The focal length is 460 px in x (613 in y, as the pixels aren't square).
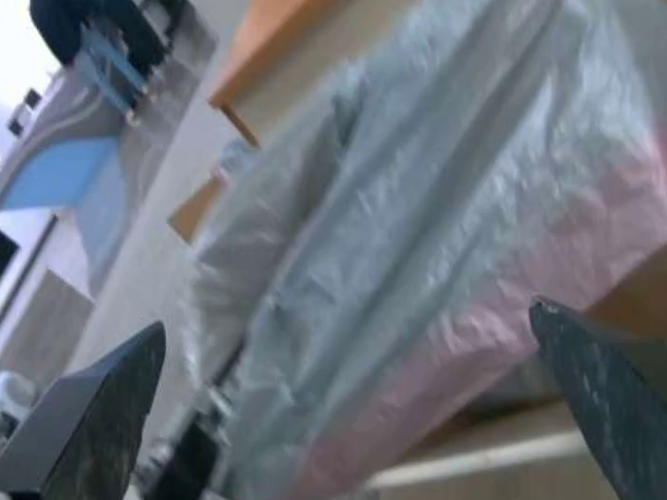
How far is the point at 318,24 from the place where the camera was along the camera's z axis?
44.8cm

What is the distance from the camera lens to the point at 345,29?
1.482 ft

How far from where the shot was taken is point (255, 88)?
51.9 centimetres

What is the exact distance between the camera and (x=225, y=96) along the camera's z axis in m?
0.527

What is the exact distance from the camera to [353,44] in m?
0.460
